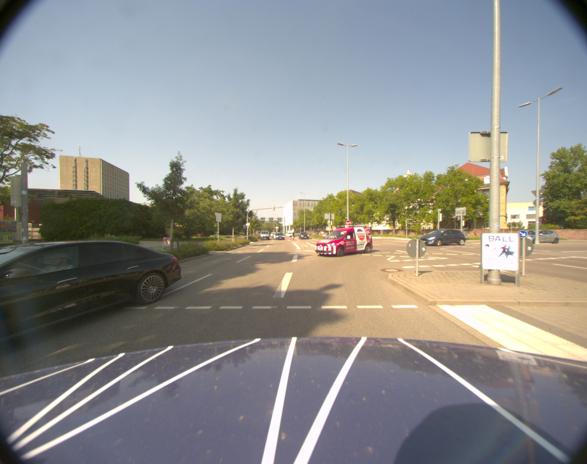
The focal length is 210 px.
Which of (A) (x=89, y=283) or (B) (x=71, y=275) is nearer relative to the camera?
(A) (x=89, y=283)

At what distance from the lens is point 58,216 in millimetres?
26588

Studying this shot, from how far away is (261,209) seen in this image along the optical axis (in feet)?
109

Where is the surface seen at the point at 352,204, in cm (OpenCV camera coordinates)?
(2177, -1116, 7804)

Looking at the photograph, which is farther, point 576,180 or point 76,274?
point 576,180

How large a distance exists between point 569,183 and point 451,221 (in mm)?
26500

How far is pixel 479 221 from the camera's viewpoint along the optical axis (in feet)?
201

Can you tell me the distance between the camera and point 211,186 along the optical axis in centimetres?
4376

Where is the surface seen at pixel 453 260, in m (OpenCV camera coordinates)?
(8.21, 1.35, 10.69)

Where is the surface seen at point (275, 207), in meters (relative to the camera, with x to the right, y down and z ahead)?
(-3.11, -4.37, 33.62)

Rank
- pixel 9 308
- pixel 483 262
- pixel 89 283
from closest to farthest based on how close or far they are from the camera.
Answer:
pixel 9 308 < pixel 89 283 < pixel 483 262

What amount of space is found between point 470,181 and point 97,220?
73398 mm

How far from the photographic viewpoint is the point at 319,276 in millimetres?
7720

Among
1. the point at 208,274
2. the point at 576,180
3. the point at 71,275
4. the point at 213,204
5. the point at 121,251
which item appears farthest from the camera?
the point at 576,180

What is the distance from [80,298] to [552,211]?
3982 inches

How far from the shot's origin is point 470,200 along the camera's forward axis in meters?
49.5

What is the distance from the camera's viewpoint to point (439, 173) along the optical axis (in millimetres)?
57430

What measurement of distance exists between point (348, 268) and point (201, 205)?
26.0 meters

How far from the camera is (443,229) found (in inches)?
2233

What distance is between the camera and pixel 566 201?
5021cm

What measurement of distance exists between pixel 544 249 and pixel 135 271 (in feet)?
78.2

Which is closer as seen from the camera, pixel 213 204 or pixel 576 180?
pixel 213 204

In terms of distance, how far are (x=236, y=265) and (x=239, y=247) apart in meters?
12.3
